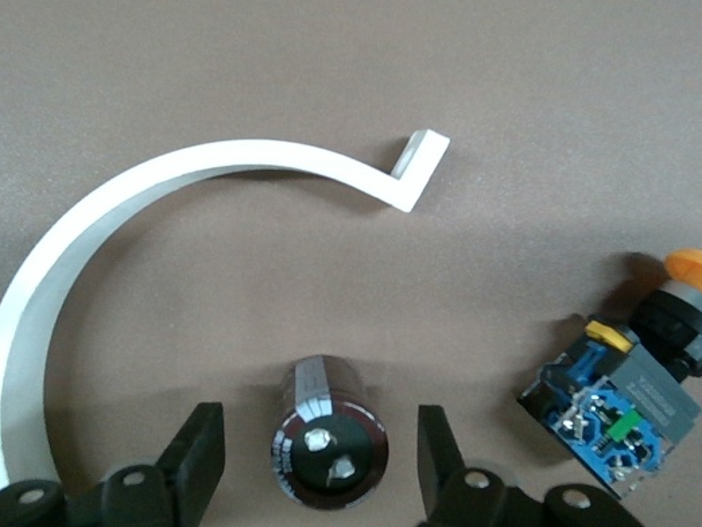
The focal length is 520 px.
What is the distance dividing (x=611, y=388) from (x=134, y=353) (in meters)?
0.15

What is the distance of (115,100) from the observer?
6.55 inches

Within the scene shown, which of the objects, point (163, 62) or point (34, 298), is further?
point (163, 62)

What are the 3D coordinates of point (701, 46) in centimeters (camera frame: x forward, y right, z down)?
(18.4, 12.6, -7.8)

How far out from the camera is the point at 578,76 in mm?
181

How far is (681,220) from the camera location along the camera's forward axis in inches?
7.39

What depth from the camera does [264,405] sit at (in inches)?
6.97

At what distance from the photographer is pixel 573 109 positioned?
0.595 feet

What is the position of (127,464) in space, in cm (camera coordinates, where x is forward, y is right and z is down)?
(17.3, -7.4, 6.6)

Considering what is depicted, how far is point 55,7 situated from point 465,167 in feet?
0.47

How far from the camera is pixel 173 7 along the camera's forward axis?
16.7 centimetres

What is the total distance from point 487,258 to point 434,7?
0.09 meters

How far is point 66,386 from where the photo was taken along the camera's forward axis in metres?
0.17

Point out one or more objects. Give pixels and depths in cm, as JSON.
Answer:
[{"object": "capacitor", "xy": [326, 449], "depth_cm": 13.3}, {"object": "orange-capped switch", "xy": [651, 374], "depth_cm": 15.9}, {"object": "white clip", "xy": [119, 212], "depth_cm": 15.3}]

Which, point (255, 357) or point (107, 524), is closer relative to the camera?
point (107, 524)

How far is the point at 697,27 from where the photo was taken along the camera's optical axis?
0.603 ft

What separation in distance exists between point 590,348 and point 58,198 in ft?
0.59

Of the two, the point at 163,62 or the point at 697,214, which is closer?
the point at 163,62
